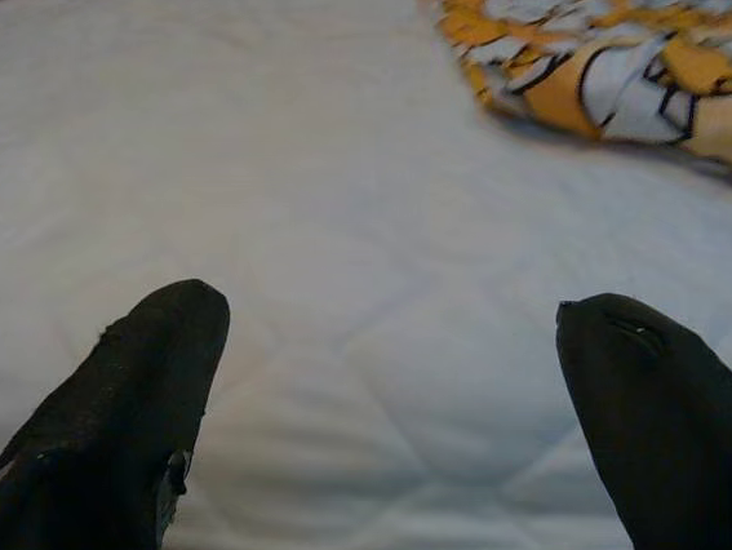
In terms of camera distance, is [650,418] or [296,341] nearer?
[650,418]

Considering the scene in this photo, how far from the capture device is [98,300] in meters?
0.330

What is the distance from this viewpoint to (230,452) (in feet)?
0.938

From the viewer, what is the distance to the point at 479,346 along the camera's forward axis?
0.312 metres

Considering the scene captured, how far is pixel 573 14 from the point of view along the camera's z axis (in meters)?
0.722

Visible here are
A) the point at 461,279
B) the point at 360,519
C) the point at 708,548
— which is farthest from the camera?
the point at 461,279

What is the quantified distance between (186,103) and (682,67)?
45.3 cm

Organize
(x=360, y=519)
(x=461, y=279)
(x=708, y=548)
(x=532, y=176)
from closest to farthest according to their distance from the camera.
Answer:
(x=708, y=548)
(x=360, y=519)
(x=461, y=279)
(x=532, y=176)

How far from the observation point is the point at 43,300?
1.078 ft

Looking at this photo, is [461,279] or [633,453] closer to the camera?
[633,453]

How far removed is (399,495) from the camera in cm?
28.7

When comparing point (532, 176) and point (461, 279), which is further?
point (532, 176)

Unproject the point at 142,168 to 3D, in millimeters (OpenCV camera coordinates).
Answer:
(-191, -91, 446)

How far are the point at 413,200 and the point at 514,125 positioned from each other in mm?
157

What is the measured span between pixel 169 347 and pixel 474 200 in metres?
0.361

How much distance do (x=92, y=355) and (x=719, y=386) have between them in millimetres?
83

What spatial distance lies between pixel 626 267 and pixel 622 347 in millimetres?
302

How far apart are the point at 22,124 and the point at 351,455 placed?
1.520ft

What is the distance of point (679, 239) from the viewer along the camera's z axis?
37.1 cm

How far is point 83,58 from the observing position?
2.124 ft

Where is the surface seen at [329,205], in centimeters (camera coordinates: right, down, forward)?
(-2.8, -5.3, 40.5)

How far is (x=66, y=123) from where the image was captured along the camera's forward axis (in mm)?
508

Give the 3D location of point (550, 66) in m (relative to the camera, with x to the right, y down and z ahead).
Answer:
(0.159, -0.180, 0.458)
